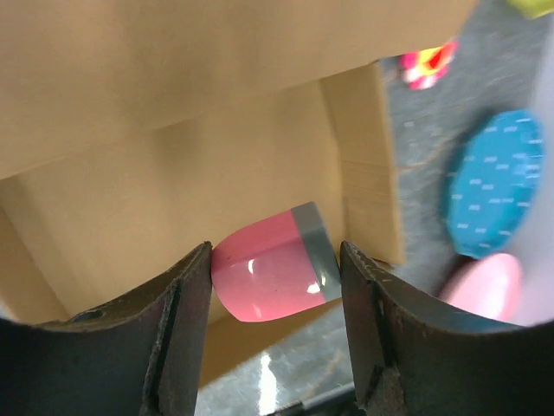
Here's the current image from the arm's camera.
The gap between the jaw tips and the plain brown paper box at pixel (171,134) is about 14 cm.
